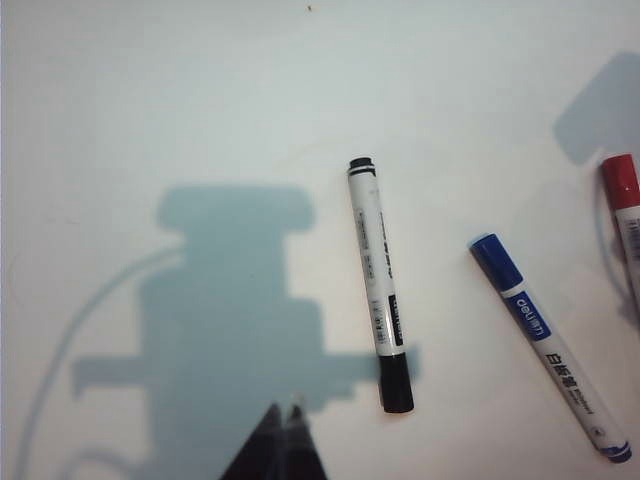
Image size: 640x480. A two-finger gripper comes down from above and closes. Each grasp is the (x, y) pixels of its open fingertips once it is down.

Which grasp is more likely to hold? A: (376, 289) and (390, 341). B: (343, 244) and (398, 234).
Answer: B

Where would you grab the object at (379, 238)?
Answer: [[345, 287], [410, 277]]

